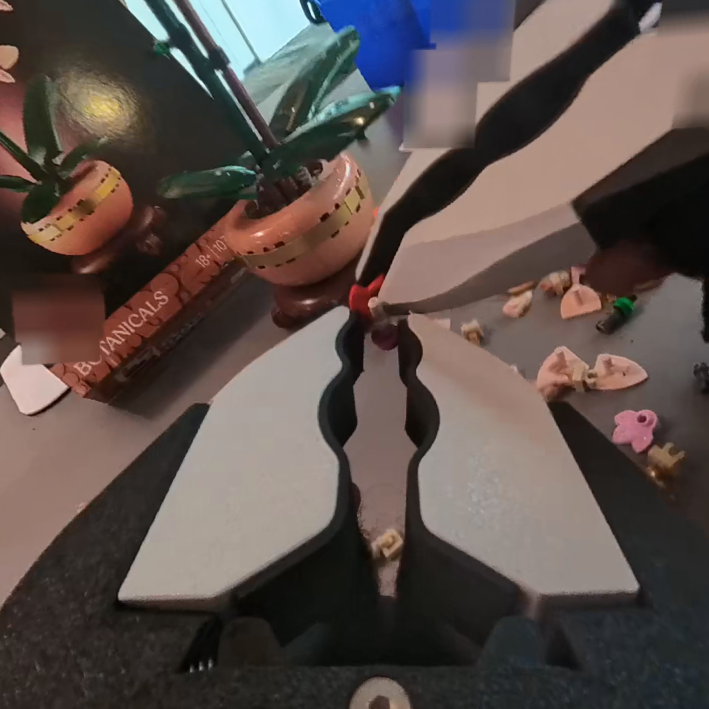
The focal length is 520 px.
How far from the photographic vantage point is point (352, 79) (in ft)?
2.074

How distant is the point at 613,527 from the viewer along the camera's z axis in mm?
70

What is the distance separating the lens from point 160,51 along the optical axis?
0.218 m

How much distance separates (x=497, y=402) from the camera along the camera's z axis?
0.093 m

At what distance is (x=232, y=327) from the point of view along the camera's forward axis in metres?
0.357

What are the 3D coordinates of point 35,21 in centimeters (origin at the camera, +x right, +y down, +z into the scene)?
(-18.6, -19.8, 31.8)

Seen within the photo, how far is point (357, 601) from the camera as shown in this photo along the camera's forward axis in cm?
18.0

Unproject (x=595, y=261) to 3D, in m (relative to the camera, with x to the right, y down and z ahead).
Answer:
(0.056, -0.022, 0.117)

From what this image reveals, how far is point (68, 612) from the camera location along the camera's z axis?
0.065m

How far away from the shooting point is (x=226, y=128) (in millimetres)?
346

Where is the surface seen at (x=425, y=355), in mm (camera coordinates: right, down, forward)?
(15, 0, 107)

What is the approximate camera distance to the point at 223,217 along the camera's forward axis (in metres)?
0.340

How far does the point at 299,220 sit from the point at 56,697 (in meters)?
0.213
